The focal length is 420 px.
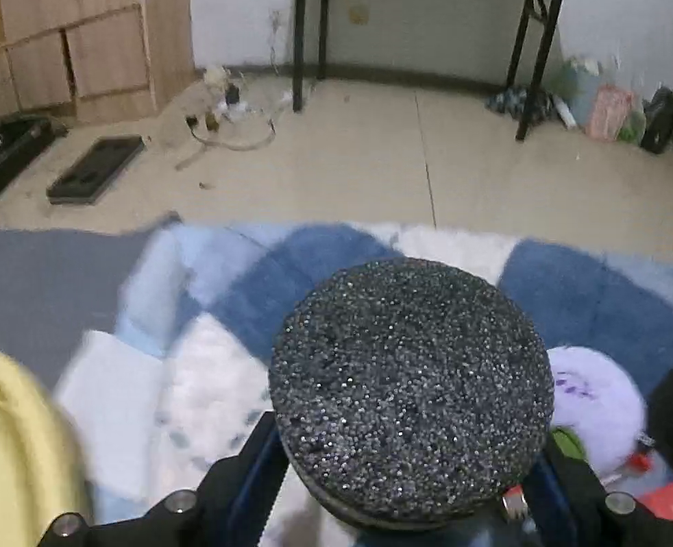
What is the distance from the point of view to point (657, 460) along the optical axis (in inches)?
5.73

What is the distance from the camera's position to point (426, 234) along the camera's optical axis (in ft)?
0.829

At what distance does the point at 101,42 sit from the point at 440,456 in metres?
1.792

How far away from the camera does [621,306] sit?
0.713ft

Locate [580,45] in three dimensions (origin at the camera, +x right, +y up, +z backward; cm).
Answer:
(104.8, 107.8, -147.0)

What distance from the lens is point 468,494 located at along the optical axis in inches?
2.81

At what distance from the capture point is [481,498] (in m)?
0.071

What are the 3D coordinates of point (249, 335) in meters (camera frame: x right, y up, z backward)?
(-0.043, -0.030, -0.204)

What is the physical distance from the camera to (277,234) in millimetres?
251

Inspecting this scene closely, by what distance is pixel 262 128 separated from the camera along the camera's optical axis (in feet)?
4.592

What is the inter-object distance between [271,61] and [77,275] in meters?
1.791

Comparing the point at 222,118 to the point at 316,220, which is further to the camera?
the point at 222,118

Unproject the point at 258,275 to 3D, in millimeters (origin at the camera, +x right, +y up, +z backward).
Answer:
(-43, -1, -229)

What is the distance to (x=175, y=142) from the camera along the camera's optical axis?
1335mm

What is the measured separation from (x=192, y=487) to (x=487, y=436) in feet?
0.437

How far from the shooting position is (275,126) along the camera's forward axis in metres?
1.414

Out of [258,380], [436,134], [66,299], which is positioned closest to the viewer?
[258,380]

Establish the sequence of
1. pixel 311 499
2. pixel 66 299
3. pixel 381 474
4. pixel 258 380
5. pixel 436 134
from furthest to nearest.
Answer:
pixel 436 134, pixel 66 299, pixel 258 380, pixel 311 499, pixel 381 474

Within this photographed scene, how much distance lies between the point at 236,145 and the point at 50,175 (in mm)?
708

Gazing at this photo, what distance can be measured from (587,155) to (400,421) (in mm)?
1760

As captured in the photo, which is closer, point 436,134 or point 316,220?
point 316,220

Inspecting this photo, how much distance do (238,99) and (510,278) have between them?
1.503 meters

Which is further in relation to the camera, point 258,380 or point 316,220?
point 316,220
